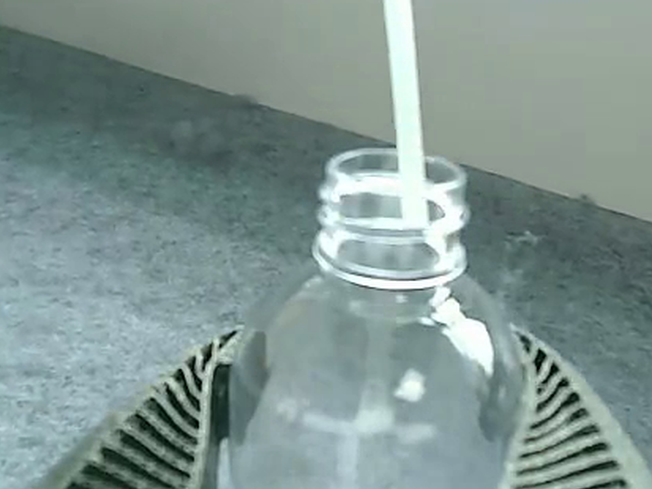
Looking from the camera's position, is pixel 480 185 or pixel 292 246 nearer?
pixel 292 246

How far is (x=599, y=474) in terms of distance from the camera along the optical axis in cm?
8.5

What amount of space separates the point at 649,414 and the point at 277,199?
0.736 ft

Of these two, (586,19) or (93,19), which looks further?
(93,19)

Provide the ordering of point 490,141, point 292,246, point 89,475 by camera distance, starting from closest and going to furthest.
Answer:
1. point 89,475
2. point 292,246
3. point 490,141

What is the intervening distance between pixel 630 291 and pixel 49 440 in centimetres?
29.4

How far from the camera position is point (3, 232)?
0.360 metres

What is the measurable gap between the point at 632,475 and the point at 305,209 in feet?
1.106

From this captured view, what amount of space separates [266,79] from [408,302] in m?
0.442

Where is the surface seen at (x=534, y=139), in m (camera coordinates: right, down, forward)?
(0.136, -0.068, 0.456)

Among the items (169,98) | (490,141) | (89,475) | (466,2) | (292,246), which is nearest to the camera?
(89,475)

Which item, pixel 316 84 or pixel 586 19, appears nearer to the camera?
pixel 586 19

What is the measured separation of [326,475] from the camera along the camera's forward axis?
0.095m

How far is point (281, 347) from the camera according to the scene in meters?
0.103

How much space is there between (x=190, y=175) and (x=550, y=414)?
0.356 meters

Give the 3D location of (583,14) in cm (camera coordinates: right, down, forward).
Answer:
(15.1, -13.5, 40.8)

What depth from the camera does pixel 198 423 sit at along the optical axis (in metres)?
0.098

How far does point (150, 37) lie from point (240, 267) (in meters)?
0.261

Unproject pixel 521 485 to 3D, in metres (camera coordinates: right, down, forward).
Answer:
(0.024, 0.029, 0.087)

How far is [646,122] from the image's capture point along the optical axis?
423mm

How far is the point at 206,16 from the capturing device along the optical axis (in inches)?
20.09

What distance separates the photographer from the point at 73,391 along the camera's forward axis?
28.5 cm

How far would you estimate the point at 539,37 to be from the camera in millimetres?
424
